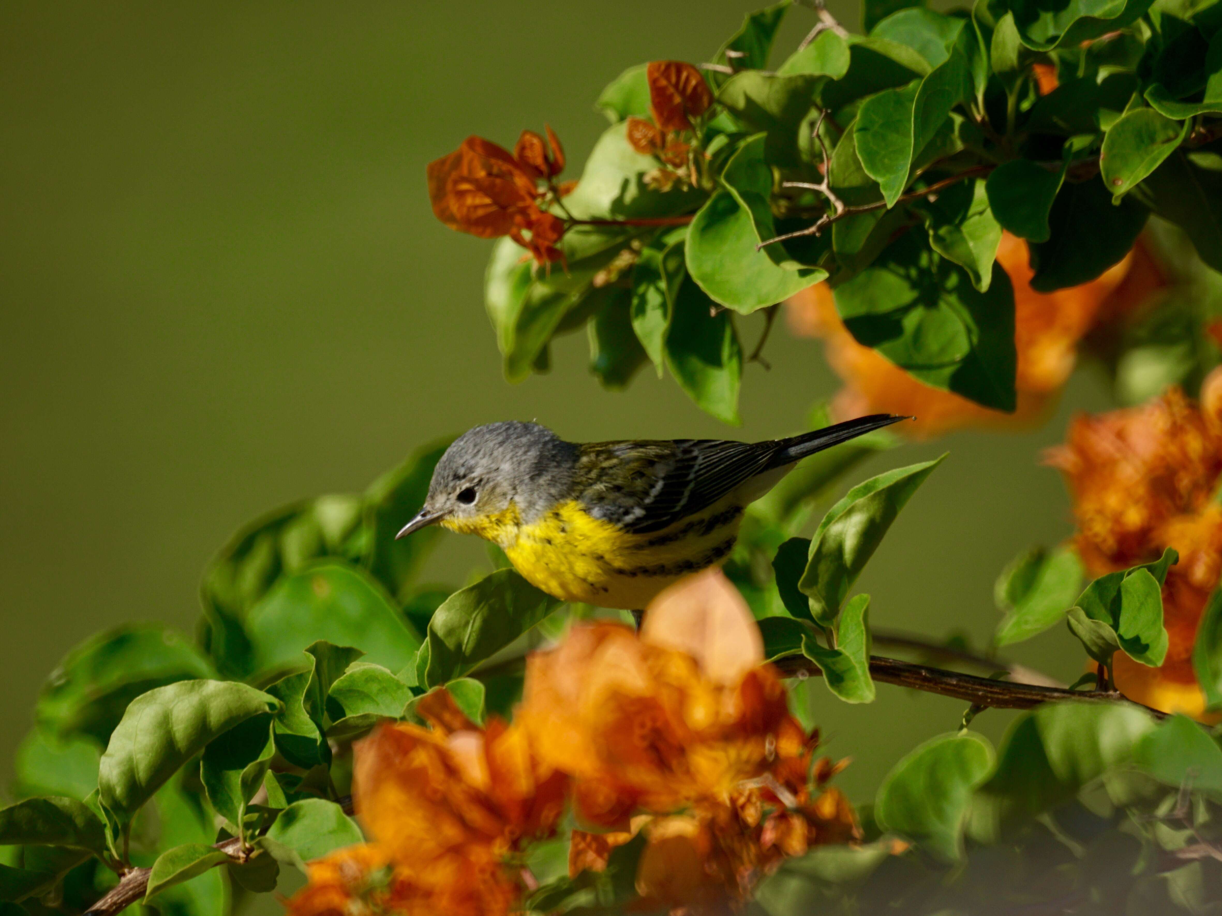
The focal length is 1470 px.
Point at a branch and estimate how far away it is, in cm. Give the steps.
Location: (964, 684)
Edges: (774, 662), (1166, 713)
Apparent size = √((1166 - 774)² + (713 - 662)²) = 395 px
True size ≈ 8.5 cm
Distance = focal length × true size / apparent size = 1470 × 8.5 / 395 = 31.6 cm
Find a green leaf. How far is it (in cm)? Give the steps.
Location: (935, 320)
Edges: (862, 271), (1013, 374)
Apparent size = √((1013 - 862)² + (374 - 271)²) = 183 px
True size ≈ 4.6 cm
Distance = focal length × true size / apparent size = 1470 × 4.6 / 183 = 37.0 cm
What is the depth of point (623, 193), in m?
0.394
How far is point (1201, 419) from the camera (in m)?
0.383
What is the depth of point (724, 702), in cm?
29.5
